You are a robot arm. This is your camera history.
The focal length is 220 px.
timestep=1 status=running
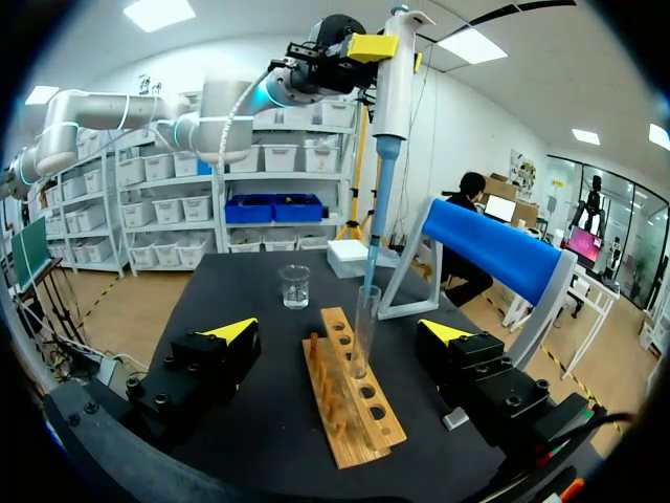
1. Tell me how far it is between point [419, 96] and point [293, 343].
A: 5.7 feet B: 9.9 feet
B
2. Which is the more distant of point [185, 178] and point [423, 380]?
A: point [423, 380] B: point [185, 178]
B
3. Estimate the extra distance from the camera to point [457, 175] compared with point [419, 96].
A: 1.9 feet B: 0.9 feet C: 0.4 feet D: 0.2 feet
A
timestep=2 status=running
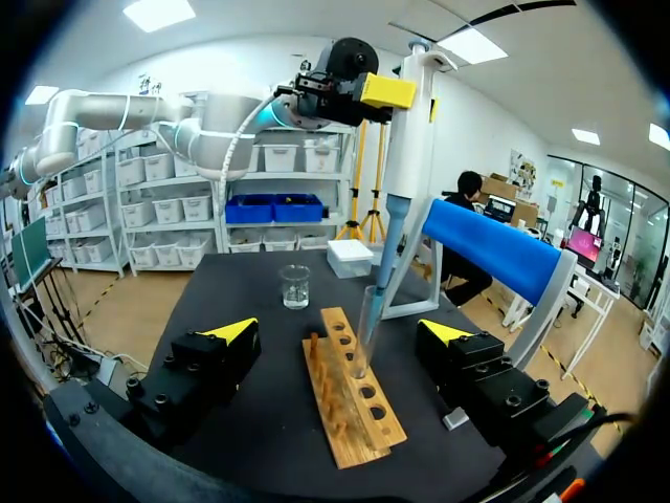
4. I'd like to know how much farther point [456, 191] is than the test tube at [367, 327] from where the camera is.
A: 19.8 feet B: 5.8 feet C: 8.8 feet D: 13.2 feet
C
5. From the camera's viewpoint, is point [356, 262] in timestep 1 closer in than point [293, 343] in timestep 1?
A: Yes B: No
B
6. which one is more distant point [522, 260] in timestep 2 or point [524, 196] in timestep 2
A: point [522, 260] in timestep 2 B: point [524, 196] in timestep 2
B
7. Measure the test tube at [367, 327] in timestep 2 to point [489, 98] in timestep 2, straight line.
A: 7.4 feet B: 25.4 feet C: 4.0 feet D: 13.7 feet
D
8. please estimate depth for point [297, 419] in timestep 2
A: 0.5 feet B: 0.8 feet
B
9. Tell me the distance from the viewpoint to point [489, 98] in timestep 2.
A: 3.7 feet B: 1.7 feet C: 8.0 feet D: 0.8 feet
C
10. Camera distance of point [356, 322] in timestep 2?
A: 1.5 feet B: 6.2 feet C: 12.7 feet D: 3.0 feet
A
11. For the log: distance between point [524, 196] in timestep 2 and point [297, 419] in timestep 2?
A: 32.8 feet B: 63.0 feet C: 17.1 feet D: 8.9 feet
C
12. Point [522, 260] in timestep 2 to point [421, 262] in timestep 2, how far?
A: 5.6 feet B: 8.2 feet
B
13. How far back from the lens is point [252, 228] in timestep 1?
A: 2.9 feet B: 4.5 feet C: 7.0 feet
C
